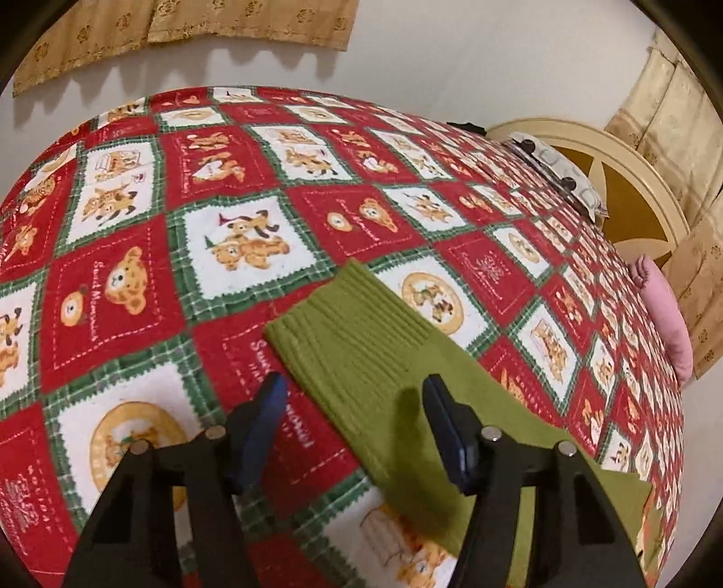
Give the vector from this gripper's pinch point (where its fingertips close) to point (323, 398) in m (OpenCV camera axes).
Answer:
(-0.013, 0.003, -0.017)

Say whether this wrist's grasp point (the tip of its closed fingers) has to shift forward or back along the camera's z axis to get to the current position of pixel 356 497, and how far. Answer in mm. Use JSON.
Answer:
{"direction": "back", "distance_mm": 36}

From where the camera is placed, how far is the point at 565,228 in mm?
511

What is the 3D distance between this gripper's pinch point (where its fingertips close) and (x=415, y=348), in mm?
37

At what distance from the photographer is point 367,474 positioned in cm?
10.2

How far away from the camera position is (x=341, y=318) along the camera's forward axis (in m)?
0.139

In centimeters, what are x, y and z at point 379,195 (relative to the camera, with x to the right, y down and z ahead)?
(2.4, -10.7, 24.3)

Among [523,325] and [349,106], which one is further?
[349,106]

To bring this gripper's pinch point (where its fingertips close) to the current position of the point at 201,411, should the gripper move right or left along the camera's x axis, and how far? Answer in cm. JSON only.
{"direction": "left", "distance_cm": 6.0}

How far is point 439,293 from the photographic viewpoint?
0.187 meters

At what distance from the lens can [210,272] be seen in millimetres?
131

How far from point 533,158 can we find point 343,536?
1419 mm

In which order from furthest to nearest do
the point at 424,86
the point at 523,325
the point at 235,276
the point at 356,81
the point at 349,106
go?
the point at 424,86, the point at 356,81, the point at 349,106, the point at 523,325, the point at 235,276

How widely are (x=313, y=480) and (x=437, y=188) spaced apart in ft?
1.057

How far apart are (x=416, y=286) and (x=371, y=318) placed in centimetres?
5.4

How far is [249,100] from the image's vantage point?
0.313 meters

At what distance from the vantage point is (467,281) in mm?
207

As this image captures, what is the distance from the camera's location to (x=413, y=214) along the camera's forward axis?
0.243 metres

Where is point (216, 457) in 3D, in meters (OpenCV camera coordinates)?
(-0.036, 0.039, 0.059)

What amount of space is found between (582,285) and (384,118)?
1.497 feet

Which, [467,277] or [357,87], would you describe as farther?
[357,87]

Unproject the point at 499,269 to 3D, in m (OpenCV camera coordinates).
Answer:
(0.139, -0.039, 0.236)

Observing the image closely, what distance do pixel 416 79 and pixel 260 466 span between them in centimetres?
184.8

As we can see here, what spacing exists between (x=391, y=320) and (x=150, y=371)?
12.2cm

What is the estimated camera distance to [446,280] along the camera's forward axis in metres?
0.198

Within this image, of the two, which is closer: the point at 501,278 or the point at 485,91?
the point at 501,278

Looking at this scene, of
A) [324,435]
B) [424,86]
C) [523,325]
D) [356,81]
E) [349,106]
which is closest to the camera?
[324,435]
